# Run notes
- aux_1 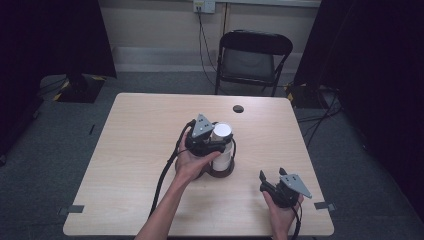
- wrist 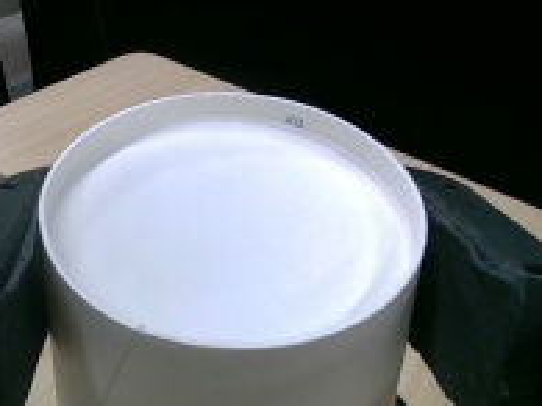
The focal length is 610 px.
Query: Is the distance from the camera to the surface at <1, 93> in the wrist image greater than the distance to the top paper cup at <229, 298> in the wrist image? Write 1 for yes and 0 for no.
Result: 1
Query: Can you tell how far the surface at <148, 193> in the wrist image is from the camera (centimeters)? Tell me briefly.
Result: About 9.0 cm from the camera.
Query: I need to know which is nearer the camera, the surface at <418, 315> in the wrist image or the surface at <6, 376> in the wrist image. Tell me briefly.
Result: Should be the surface at <6, 376> in the wrist image.
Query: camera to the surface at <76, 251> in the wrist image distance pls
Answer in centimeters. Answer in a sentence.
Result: The surface at <76, 251> in the wrist image sits about 8.0 cm away.
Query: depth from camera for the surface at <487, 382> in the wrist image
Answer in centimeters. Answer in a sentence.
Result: I'd say 8.1 cm.
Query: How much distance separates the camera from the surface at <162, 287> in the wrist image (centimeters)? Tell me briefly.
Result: Close to 7.9 cm.
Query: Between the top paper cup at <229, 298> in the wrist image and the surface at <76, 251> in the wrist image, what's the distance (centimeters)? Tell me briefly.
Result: Best guess: 2.2 cm.
